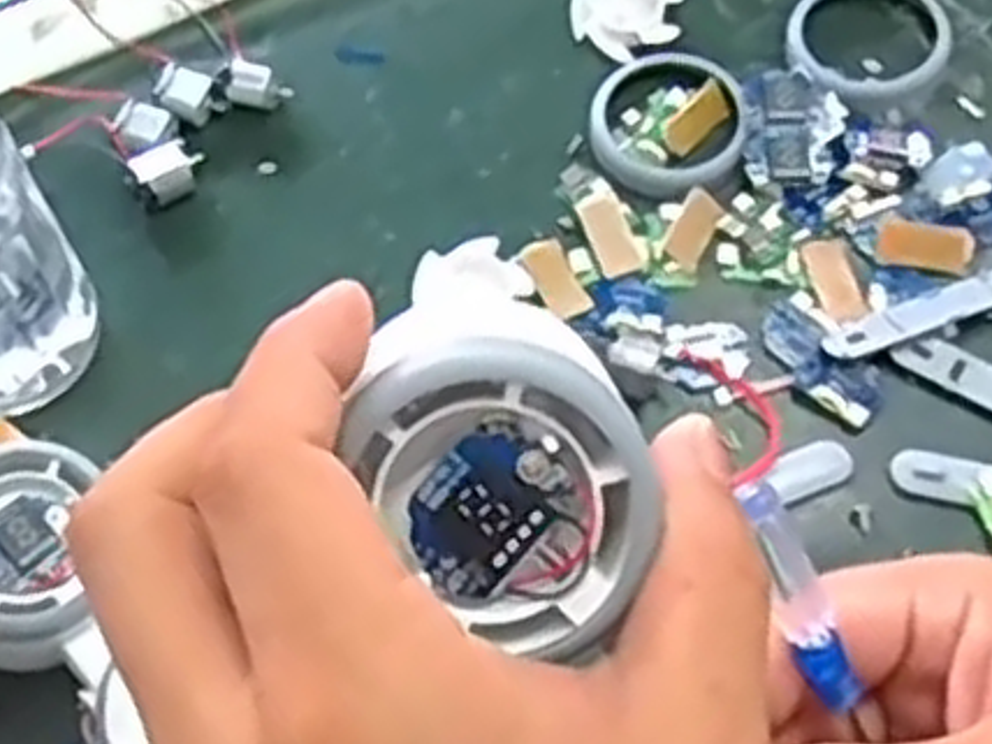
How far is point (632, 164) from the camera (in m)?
0.544
